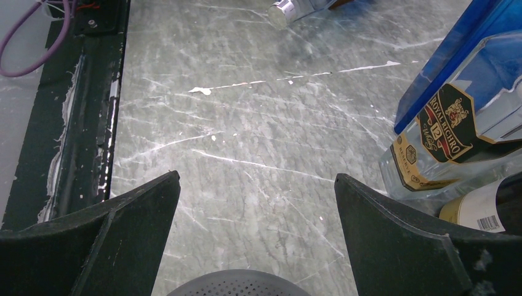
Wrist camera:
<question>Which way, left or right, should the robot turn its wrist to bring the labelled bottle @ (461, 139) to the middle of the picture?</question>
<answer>right</answer>
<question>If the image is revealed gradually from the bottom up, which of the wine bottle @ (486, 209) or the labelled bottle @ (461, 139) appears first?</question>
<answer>the wine bottle</answer>
